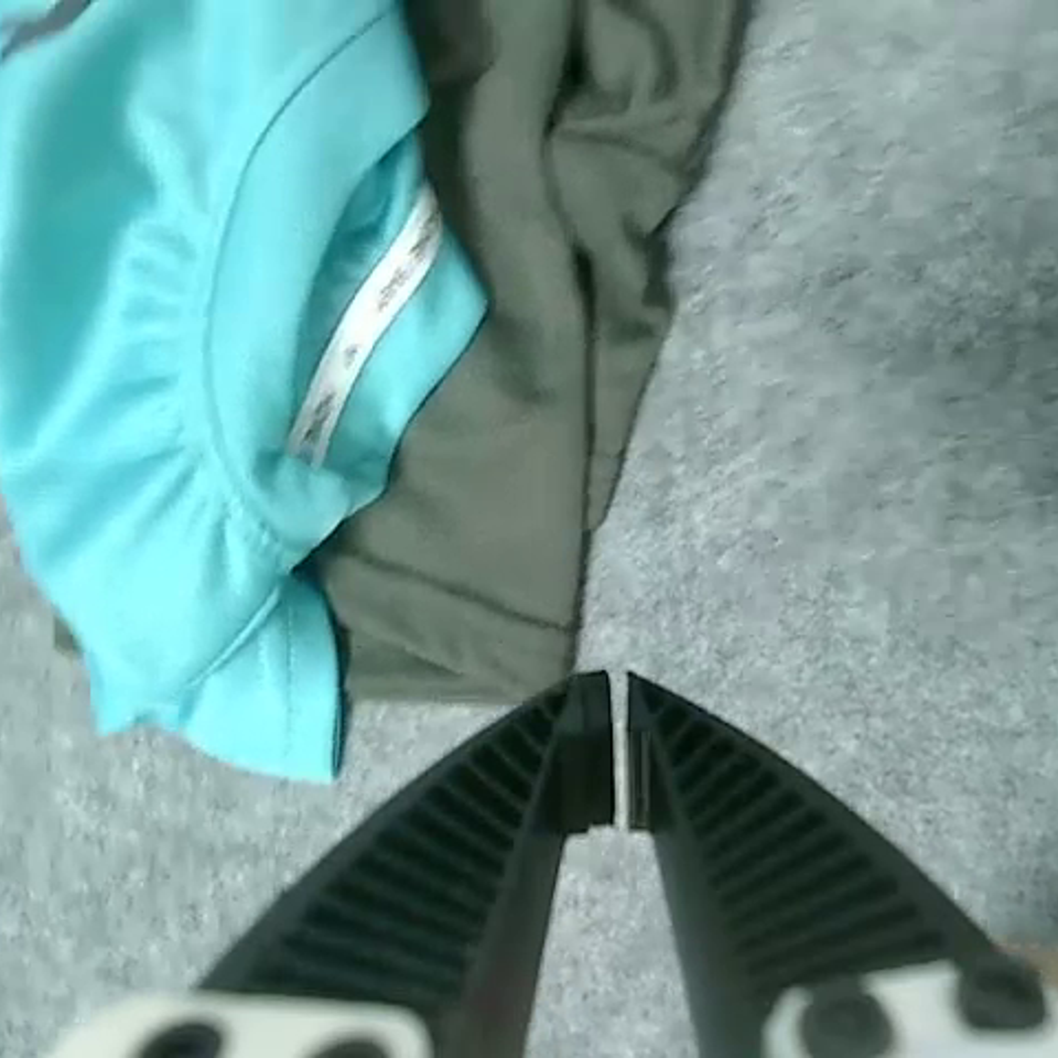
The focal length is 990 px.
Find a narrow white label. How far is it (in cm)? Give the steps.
Pixel: (404, 265)
Opposite edges: (295, 455), (435, 203)
Size in pixels = sqrt((435 - 295)^2 + (455 - 203)^2) = 288 px
Real size ≈ 6.5 cm
Depth = focal length * real size / size in pixels = 990 * 6.5 / 288 = 22.3 cm
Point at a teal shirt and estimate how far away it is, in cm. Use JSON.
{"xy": [223, 296], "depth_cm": 20.1}
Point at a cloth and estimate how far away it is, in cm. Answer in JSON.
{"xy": [567, 122], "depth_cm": 21.3}
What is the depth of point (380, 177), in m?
0.210
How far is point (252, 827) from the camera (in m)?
0.266
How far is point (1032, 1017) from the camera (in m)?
0.072
